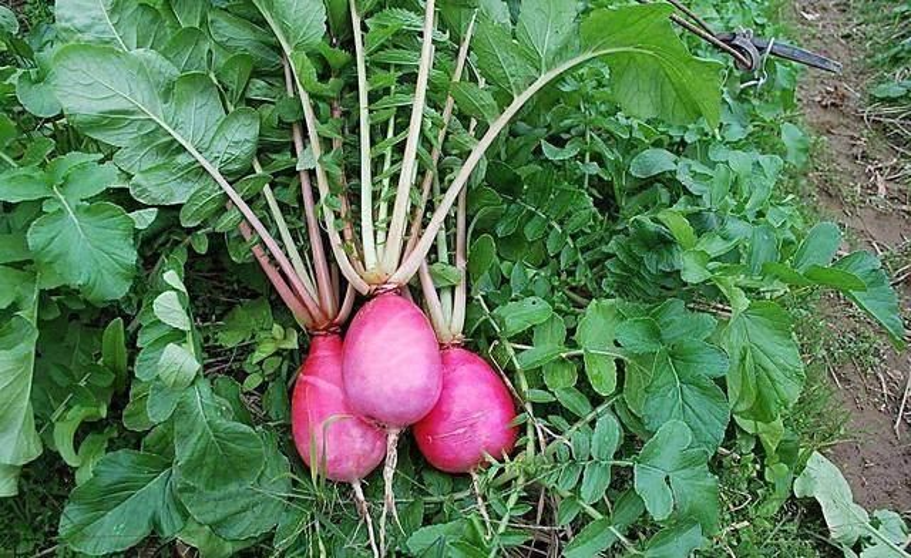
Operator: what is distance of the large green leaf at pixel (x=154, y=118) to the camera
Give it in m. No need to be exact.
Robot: The large green leaf at pixel (x=154, y=118) sits about 1.15 metres away.
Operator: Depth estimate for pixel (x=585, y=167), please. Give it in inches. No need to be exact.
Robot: Estimated at 51 inches.
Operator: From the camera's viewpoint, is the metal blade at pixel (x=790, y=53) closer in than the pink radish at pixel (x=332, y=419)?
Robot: no
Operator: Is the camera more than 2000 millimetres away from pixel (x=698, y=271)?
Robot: no
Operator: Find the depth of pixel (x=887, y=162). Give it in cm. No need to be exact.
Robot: Looks like 165 centimetres.
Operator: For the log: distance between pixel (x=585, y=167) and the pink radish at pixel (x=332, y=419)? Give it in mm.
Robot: 337 millimetres or so.
